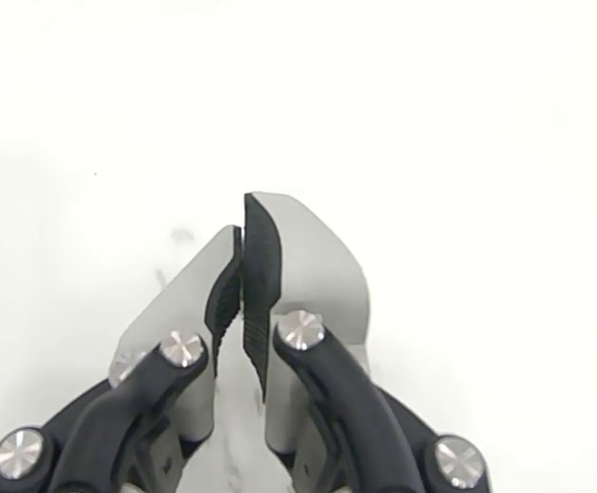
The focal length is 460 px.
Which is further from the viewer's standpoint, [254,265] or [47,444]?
[254,265]

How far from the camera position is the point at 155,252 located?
5.93 inches

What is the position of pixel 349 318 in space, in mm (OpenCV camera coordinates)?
(12, 15, 100)

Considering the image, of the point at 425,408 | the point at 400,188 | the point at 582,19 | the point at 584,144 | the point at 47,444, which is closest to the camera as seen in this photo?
the point at 47,444

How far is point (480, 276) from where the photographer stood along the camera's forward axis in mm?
168

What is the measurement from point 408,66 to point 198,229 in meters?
0.11

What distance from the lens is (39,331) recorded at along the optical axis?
5.38 inches

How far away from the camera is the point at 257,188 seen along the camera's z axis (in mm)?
164

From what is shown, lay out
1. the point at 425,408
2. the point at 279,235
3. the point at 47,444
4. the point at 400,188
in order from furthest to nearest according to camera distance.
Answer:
the point at 400,188, the point at 425,408, the point at 279,235, the point at 47,444

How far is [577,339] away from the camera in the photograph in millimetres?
167

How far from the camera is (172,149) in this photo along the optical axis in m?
0.16

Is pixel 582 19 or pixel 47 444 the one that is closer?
pixel 47 444

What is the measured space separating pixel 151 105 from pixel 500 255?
0.454 feet

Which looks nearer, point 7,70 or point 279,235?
point 279,235

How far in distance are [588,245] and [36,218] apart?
0.20m

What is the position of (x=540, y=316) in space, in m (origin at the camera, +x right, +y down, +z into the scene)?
(0.083, 0.024, 0.167)

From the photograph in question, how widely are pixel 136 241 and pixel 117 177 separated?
2.6cm

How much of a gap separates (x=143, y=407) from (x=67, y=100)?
0.14m

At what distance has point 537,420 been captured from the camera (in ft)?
0.51

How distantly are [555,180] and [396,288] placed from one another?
7.9 cm

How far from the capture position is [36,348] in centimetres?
13.5

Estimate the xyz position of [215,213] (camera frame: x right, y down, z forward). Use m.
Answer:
(-0.027, -0.011, 0.158)

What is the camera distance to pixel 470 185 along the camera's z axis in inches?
7.02
